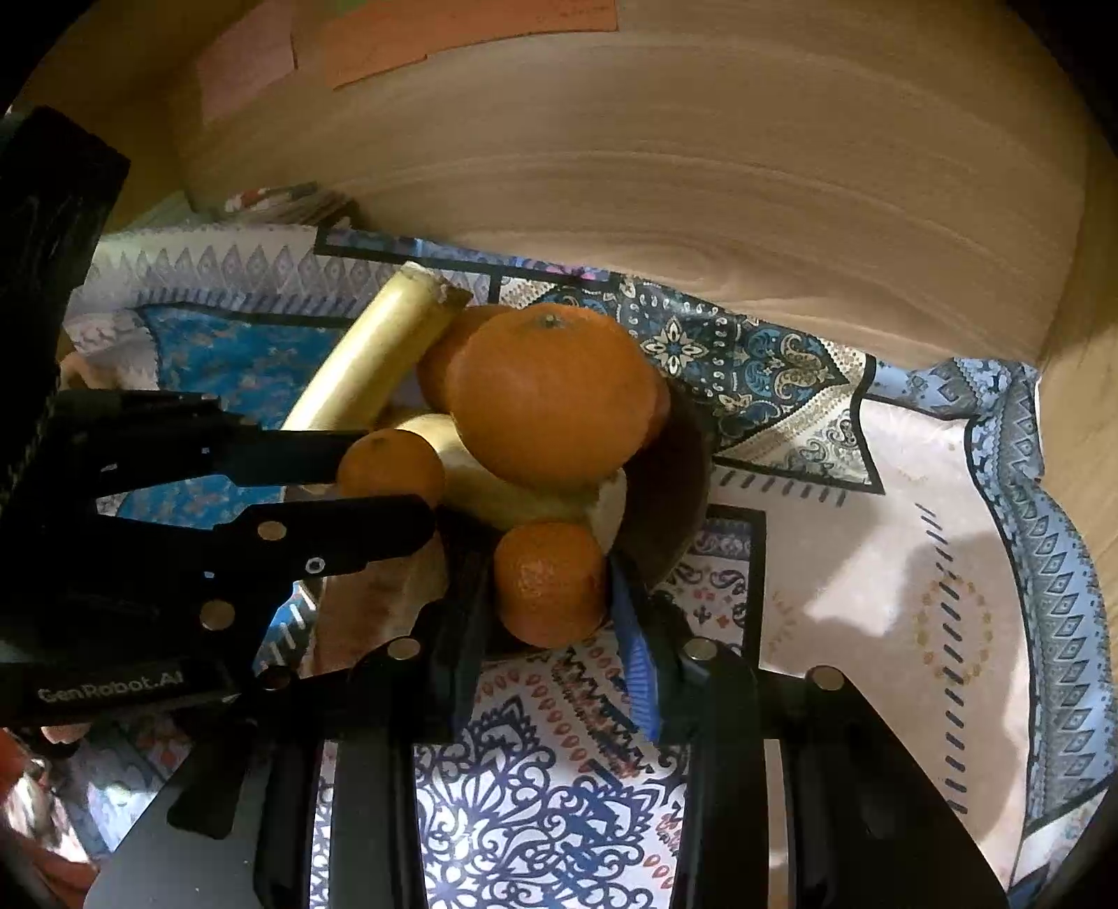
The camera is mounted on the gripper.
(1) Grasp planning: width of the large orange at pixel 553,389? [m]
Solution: 0.060 metres
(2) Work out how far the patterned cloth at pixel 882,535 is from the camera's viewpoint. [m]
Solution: 0.154 metres
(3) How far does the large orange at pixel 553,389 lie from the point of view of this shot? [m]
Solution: 0.110 metres
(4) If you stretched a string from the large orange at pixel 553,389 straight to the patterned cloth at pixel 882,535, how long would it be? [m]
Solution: 0.169 metres
